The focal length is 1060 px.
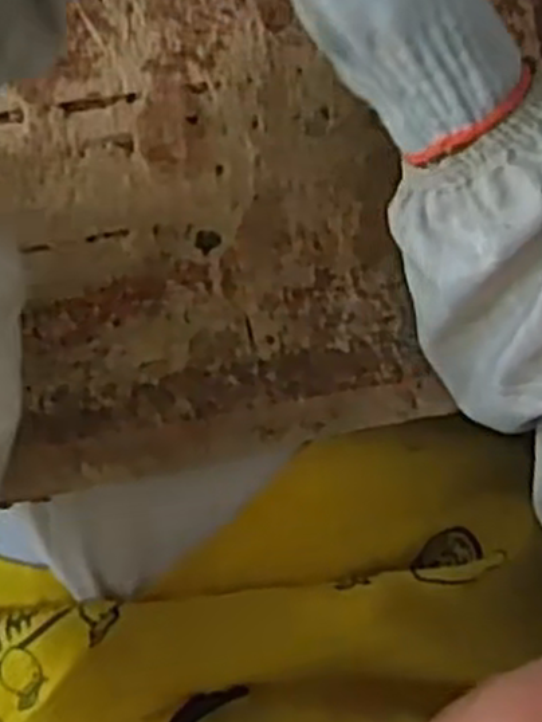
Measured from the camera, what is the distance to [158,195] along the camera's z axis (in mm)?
416

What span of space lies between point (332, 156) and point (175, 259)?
0.074 meters

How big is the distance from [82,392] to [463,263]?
0.525 feet

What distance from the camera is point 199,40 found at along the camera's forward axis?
41.3cm

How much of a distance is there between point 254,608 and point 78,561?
0.080 meters

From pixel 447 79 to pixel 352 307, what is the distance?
12.5cm

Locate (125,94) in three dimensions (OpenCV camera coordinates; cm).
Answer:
(-5.5, -10.3, 41.3)

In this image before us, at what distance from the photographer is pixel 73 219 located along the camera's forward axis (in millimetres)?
416

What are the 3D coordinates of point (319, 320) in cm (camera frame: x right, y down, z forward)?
(2.0, -1.7, 42.3)

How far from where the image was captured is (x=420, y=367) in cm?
42.5

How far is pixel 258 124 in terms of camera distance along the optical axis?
41.6 cm

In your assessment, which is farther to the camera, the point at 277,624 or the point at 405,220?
the point at 277,624

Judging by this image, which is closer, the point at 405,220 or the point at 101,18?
the point at 405,220

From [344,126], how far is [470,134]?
0.098 meters

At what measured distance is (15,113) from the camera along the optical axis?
1.351 ft

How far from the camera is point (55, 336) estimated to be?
0.420 meters

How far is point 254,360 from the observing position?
42.4cm

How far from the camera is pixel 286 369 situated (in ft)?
1.391

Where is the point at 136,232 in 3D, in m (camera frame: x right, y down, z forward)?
(-0.051, -0.050, 0.418)

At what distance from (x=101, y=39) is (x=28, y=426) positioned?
0.151 m
